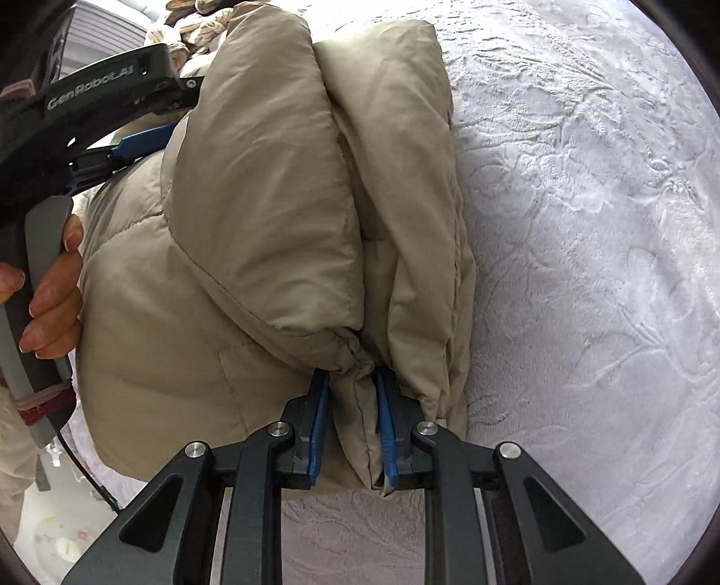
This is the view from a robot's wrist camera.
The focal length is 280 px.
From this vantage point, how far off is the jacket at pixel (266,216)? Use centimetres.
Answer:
Somewhere near 8.5 centimetres.
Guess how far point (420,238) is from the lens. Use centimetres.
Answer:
It's roughly 8.6 centimetres from the lens.
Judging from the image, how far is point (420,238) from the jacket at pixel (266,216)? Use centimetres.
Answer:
It's about 5.0 centimetres.
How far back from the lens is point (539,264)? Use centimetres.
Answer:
It's roughly 9.2 centimetres from the lens.
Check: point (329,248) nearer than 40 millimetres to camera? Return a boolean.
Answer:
False
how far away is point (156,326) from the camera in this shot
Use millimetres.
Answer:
About 103 millimetres from the camera.
